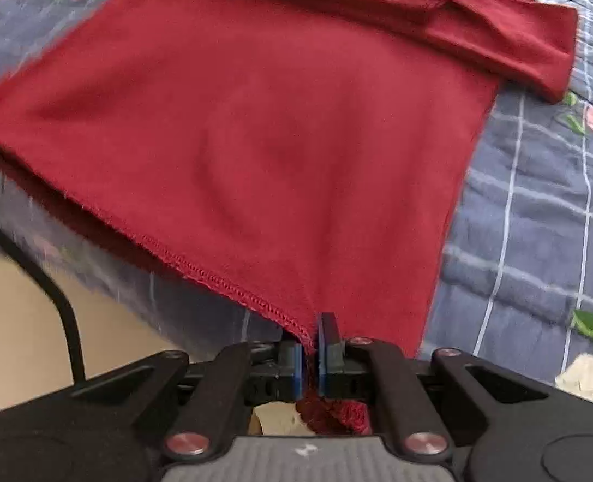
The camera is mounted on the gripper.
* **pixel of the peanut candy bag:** No peanut candy bag in view.
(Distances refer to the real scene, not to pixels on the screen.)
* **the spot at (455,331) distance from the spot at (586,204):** 15.4 cm.
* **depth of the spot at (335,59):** 28.2 cm.
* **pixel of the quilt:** (576,204)
